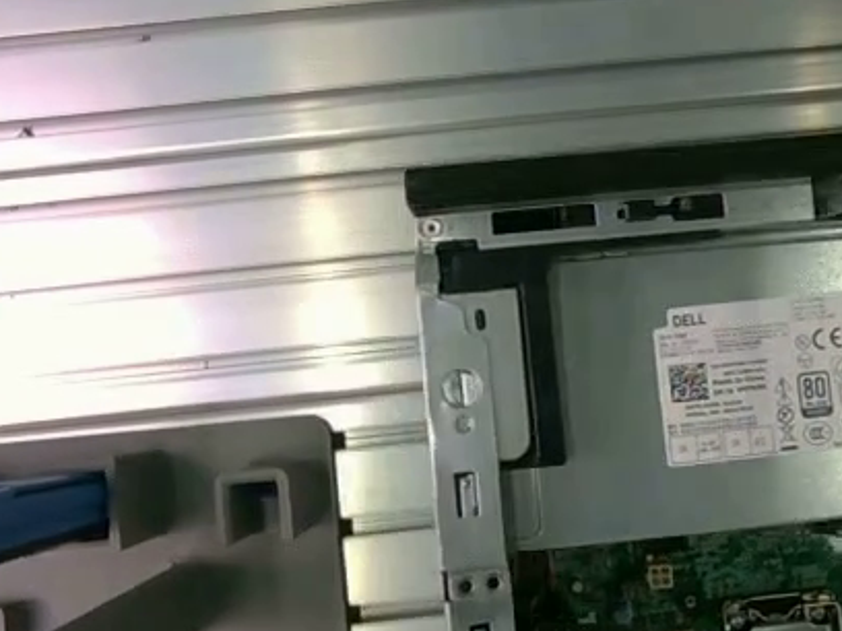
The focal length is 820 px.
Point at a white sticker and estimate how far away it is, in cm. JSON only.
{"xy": [822, 372], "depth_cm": 22.0}
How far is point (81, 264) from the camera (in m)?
0.38
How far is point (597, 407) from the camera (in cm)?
21.8
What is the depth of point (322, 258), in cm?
37.6
